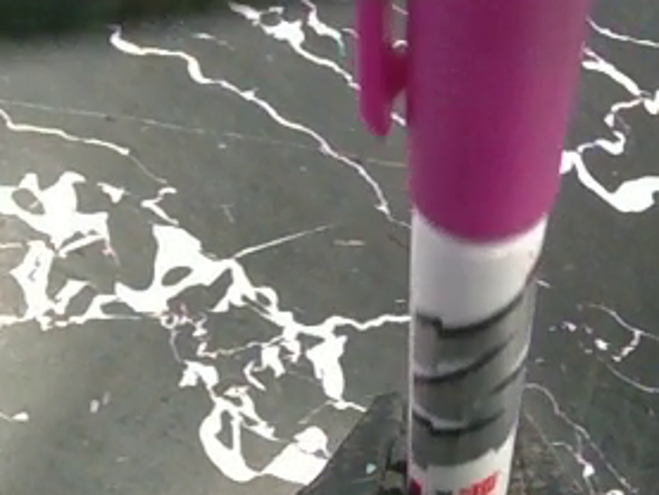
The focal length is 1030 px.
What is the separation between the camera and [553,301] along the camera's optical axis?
13.42 inches

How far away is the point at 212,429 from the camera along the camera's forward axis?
283 mm

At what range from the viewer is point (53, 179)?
0.292m

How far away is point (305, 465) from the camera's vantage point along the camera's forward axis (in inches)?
11.39

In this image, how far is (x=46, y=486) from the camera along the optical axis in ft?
0.861

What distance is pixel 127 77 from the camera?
1.022 feet

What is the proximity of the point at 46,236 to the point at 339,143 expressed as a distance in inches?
3.75

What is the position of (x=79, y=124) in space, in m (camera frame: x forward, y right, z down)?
(0.300, -0.068, -0.034)

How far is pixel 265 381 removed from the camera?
29.3 cm

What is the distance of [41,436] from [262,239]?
8.4 cm

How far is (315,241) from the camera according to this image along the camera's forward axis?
31.5 cm

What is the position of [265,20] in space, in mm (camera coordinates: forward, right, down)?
(337, -19, -72)

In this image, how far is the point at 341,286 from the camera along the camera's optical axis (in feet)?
1.026

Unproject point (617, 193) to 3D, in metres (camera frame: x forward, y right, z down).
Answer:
(0.369, 0.106, -0.020)
